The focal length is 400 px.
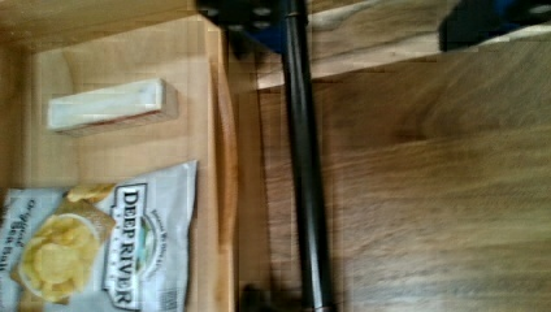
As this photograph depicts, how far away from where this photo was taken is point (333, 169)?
1.120 ft

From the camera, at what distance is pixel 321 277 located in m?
0.26

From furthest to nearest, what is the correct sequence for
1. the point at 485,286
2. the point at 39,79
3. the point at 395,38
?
1. the point at 39,79
2. the point at 395,38
3. the point at 485,286

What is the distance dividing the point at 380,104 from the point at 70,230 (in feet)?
0.92

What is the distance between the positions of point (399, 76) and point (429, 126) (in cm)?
5.1

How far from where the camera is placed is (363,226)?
12.76 inches

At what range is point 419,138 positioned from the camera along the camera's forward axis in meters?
0.33

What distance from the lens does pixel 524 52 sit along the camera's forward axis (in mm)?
324

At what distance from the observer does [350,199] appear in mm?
332

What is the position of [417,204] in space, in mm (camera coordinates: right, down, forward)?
(108, 42, 318)

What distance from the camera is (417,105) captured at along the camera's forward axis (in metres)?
0.34

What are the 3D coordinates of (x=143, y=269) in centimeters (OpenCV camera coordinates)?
(-10.8, 9.2, 31.5)

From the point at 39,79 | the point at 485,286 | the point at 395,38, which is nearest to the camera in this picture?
the point at 485,286

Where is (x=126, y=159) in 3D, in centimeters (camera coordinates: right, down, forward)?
(-14.5, 0.7, 37.7)

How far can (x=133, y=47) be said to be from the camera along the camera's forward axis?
1.318 feet

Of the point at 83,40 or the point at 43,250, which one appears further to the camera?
the point at 83,40

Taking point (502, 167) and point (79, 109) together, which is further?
point (79, 109)

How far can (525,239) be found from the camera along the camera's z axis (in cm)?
29.3

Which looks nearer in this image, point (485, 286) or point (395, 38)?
point (485, 286)

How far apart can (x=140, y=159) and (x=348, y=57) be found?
0.695 feet

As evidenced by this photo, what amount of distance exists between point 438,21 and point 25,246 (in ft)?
1.31

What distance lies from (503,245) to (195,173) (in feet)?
0.81

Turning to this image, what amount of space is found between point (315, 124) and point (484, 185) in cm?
14.1
